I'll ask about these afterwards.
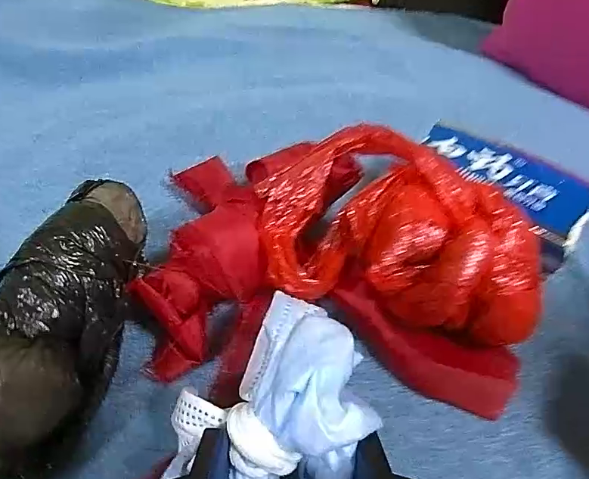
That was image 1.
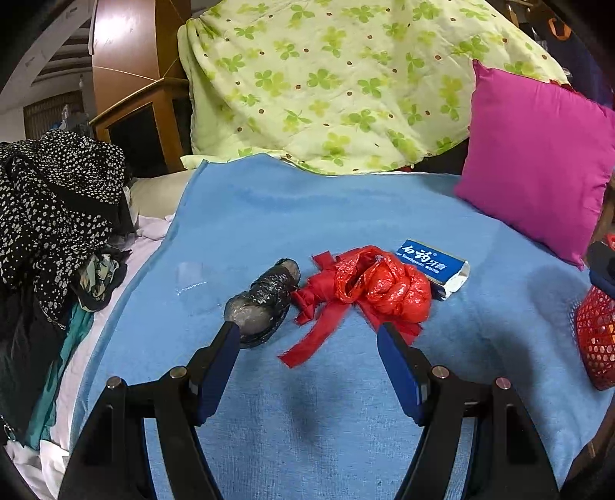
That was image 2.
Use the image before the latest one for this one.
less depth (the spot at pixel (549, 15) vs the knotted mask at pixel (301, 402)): knotted mask at pixel (301, 402)
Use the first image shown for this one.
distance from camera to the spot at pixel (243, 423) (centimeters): 11.0
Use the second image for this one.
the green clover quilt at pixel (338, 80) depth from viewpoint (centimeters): 70.2
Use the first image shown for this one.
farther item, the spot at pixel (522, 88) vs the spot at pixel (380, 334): spot at pixel (522, 88)
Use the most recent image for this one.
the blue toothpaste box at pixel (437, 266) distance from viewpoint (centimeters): 24.6
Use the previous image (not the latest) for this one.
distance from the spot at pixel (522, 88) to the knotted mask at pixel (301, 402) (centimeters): 43.0
